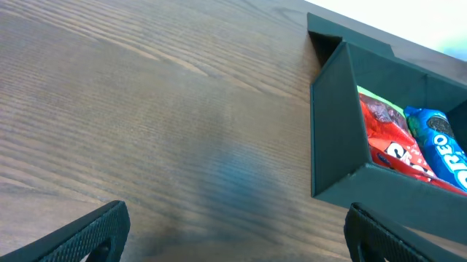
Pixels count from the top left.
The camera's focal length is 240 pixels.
left/right shift for the box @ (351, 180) (centimetres; positive means right) = 10.0
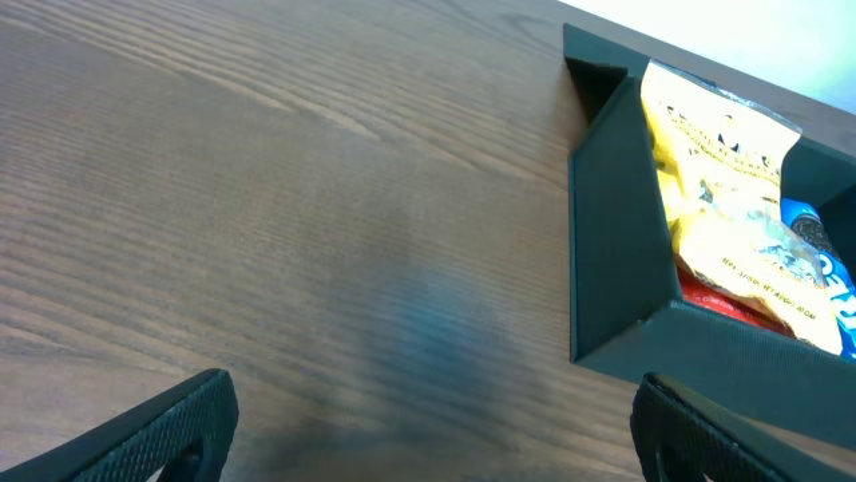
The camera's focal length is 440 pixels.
left/right shift for the box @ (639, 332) (centimetres; count right as positive) = 9.8
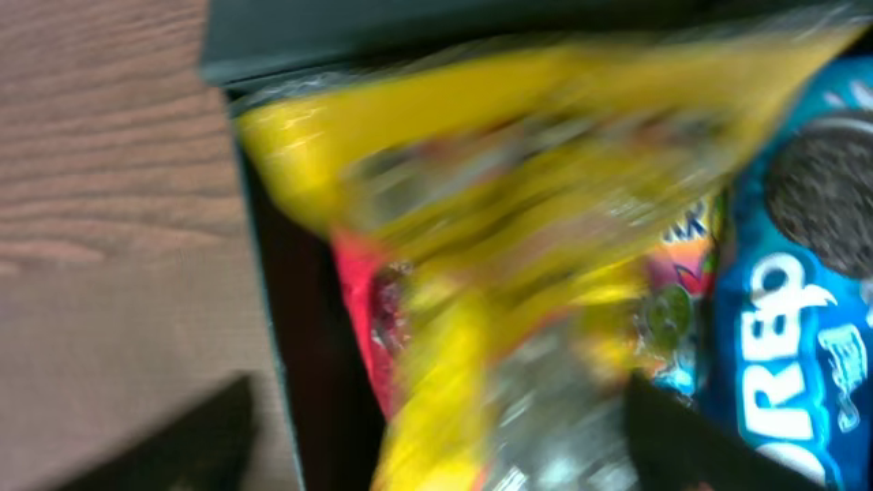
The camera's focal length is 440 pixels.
left/right shift for the Oreo pack (centimetres; use signs: + is right) = 11.0
